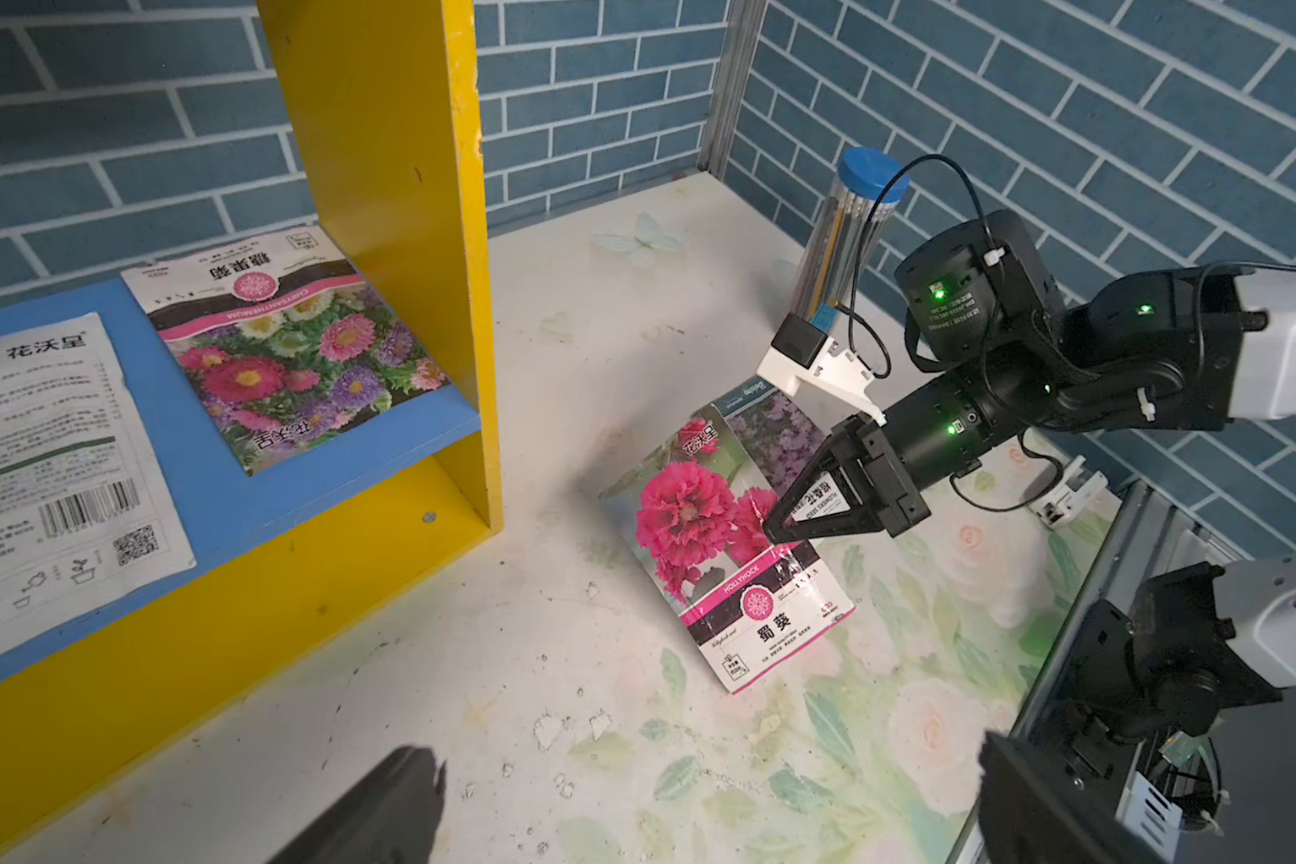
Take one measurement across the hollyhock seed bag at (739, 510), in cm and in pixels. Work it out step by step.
Physical size ≈ 17.5 cm
Edges: (682, 426), (822, 633)
Size in pixels = √((822 - 682)² + (633 - 426)²) = 250 px
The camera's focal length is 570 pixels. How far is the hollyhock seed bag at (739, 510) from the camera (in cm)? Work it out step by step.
Distance from the camera = focal length · physical size / size in pixels = 570 · 17.5 / 250 = 39.9 cm
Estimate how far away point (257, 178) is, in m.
0.49
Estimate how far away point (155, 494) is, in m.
0.27
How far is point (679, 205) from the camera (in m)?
0.79
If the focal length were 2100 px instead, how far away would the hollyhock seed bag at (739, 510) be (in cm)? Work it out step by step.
Distance from the camera = focal length · physical size / size in pixels = 2100 · 17.5 / 250 = 147.0 cm
